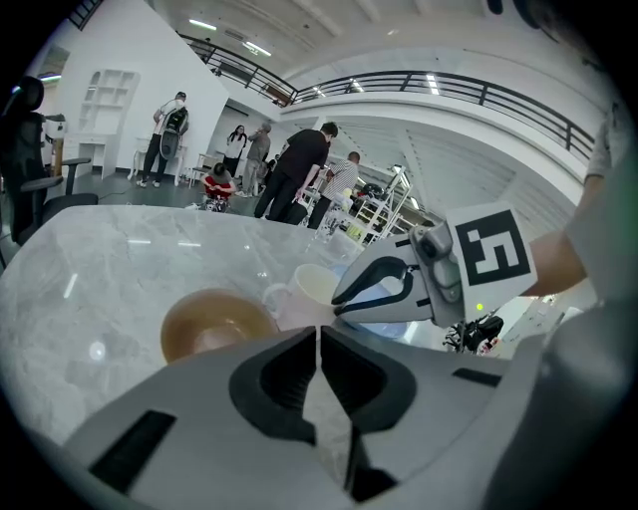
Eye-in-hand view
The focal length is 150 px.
3D distance between the bowl at x=212, y=325 and the spot at x=371, y=246	214 mm
spatial distance the spot at x=399, y=266 to the spot at x=281, y=240	384 mm
estimated depth of the bowl at x=212, y=325	154 mm
the spot at x=281, y=240 camera depth	470 mm
line length the spot at x=422, y=262 to the spot at x=325, y=319	122 mm
spatial distance the spot at x=326, y=281 to the spot at x=414, y=133	3154 mm
the spot at x=399, y=266 camera depth	148 mm
